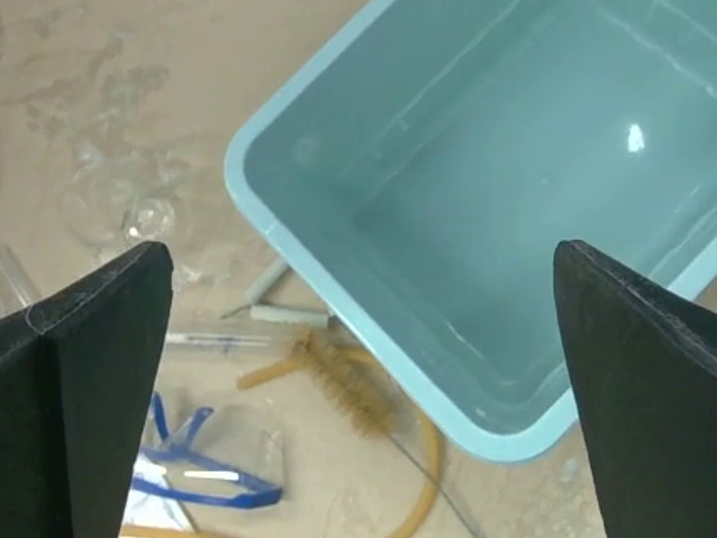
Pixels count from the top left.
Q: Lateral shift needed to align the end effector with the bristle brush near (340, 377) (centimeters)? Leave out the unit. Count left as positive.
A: 1.7
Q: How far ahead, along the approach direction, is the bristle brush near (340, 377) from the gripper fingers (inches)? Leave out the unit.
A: 4.5
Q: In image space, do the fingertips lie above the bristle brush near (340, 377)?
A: yes
